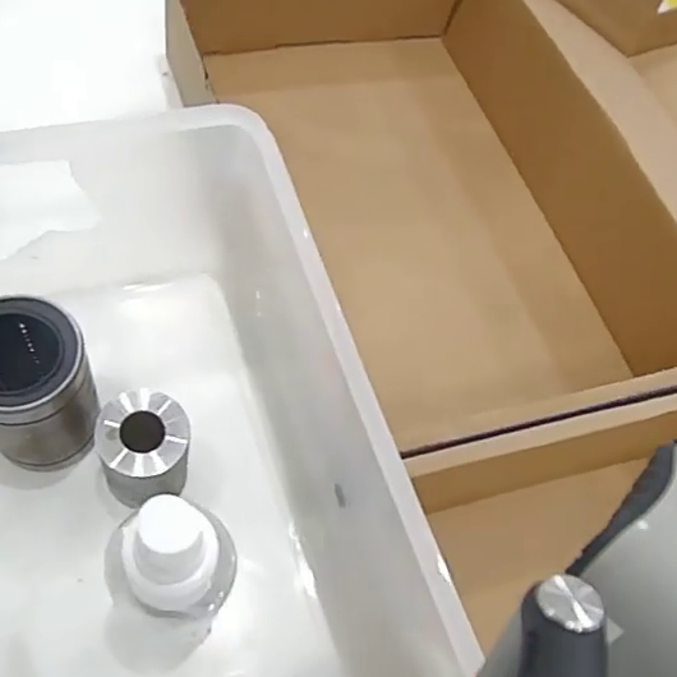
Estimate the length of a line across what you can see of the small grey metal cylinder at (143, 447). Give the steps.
Real size ~ 3.5 cm
Opposite edges: (98, 447), (189, 447)
Apparent size = 189 - 98 = 91 px
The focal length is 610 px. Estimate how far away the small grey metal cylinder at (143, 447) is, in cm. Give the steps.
Depth = focal length * real size / apparent size = 610 * 3.5 / 91 = 23.5 cm
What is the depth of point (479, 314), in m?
0.338
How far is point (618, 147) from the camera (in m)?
0.317
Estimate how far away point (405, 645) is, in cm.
20.7
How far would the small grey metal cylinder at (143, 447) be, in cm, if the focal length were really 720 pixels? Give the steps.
Depth = focal length * real size / apparent size = 720 * 3.5 / 91 = 27.7 cm
